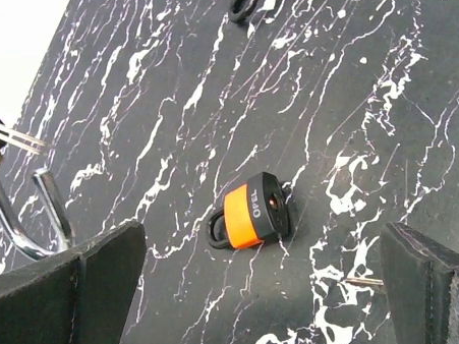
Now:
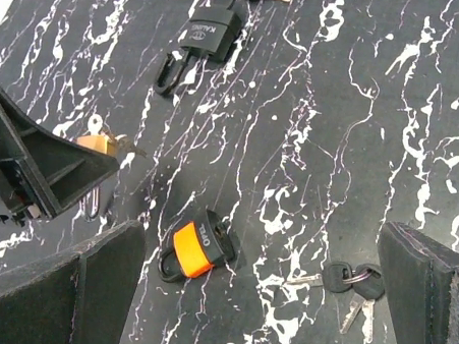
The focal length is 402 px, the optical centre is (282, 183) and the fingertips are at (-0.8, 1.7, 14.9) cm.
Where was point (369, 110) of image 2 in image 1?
out of view
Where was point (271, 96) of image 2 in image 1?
[363, 30]
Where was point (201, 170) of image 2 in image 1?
[267, 120]
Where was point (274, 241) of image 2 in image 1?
[339, 224]
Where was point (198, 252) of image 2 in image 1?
[248, 223]
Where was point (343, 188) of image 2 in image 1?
[441, 169]
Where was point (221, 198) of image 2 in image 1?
[285, 159]
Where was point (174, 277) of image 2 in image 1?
[223, 243]
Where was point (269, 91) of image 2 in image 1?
[361, 23]
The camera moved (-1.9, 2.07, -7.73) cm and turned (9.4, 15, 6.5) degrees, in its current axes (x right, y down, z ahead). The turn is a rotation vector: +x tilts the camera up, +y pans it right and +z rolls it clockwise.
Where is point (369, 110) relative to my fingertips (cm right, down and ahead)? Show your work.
Match in image 1: out of view, so can't triangulate
Depth ≈ 34.0 cm
Right of the camera = (x - centre x) * depth / focal length = (369 - 282) * 34.0 / 402 = 7.4 cm
Down from the camera = (y - centre y) * depth / focal length = (110 - 183) * 34.0 / 402 = -6.2 cm
From the fingertips = (right, down, depth) - fingertips = (7.4, -6.2, 34.0) - (-0.8, 1.7, 14.9) = (8.2, -7.9, 19.1) cm
Between the fingers? no
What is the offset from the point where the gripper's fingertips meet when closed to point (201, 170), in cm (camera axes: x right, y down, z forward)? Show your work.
Match in image 1: (267, 120)
Lens distortion: small
Corrected for the turn = (267, 120) rotated by (-9.4, -15, -6.5) degrees = (155, 194)
Shift in x = 155 - 201 = -46 px
Pixels from centre = 155 - 282 = -127 px
Depth = (focal length * move right - pixels from centre * move ahead) / shift = (402 * (-1.9) - (-127) * (-7.73)) / (-46) = (-763.8 - 981.71) / (-46) = -1745.51 / (-46) = 37.9 cm
Right of the camera = (x - centre x) * depth / focal length = (201 - 282) * 37.9 / 402 = -7.6 cm
Down from the camera = (y - centre y) * depth / focal length = (170 - 183) * 37.9 / 402 = -1.2 cm
From the fingertips = (right, down, depth) - fingertips = (-7.6, -1.2, 37.9) - (-0.8, 1.7, 14.9) = (-6.8, -2.9, 23.0) cm
Between the fingers? no
